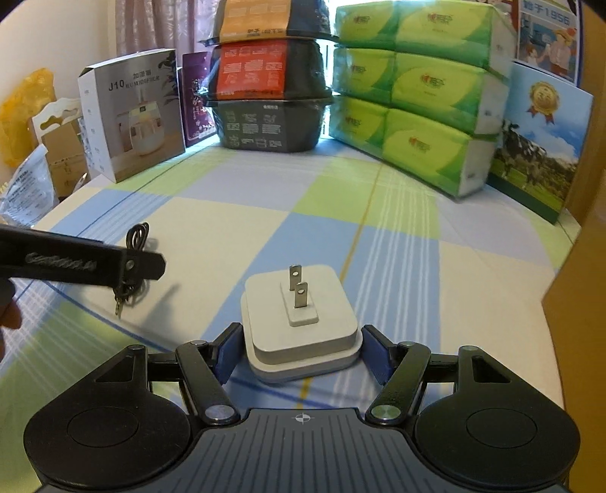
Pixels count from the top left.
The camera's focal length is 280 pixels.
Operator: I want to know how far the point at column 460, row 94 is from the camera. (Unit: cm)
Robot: 23.9 centimetres
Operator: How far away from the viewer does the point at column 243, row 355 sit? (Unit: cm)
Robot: 13.1 centimetres
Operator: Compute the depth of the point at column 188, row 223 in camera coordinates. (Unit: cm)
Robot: 26.4 centimetres
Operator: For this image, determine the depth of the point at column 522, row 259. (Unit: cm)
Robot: 22.5 centimetres
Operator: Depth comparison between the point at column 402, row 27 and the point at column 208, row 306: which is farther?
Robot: the point at column 402, row 27
